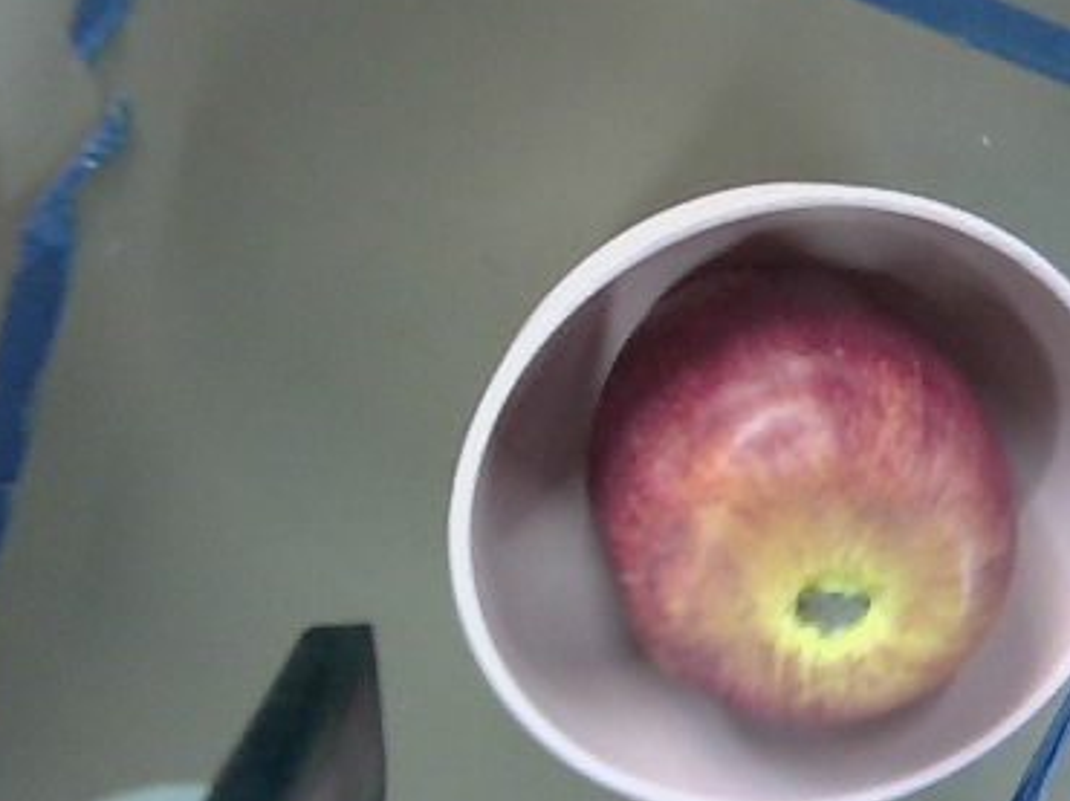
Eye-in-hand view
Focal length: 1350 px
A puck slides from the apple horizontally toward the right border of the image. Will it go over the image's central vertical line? no
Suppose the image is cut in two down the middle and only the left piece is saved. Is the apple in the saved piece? no
